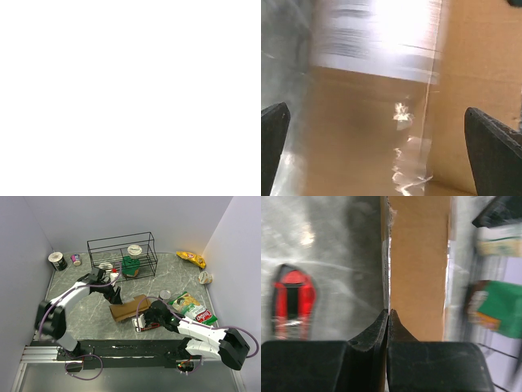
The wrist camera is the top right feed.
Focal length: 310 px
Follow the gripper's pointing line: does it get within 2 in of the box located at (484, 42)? No
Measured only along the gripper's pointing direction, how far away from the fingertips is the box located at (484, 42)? Roughly 0.073 m ahead of the tips.
